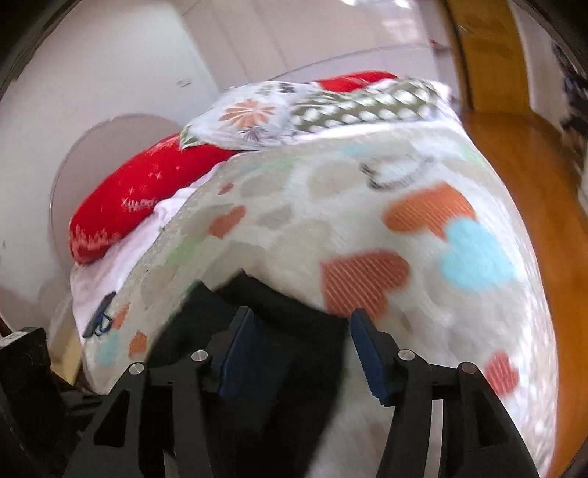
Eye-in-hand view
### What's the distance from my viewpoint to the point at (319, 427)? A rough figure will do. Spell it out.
fourteen centimetres

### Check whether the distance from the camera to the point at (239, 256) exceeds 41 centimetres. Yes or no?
no

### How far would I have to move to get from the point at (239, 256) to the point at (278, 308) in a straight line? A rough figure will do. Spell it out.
fourteen centimetres

